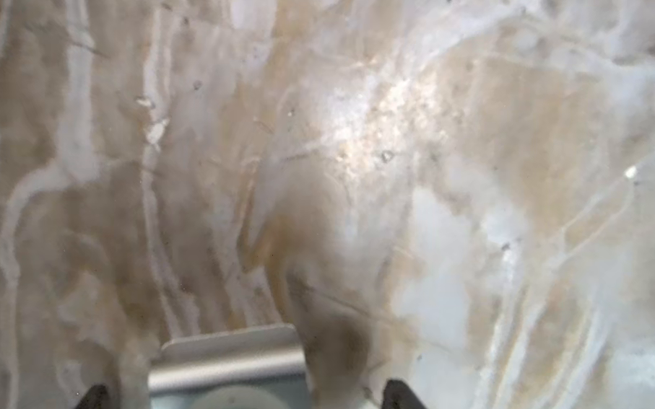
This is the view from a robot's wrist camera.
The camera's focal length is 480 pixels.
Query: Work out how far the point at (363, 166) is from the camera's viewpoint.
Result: Maybe 9.1 cm.
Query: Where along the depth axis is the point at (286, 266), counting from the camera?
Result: 9.4 cm, roughly.
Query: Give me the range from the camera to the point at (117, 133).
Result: The camera is 7.7 cm from the point at (117, 133).
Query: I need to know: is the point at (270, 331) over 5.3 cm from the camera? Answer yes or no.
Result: yes
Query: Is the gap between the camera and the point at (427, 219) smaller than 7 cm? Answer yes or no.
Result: no
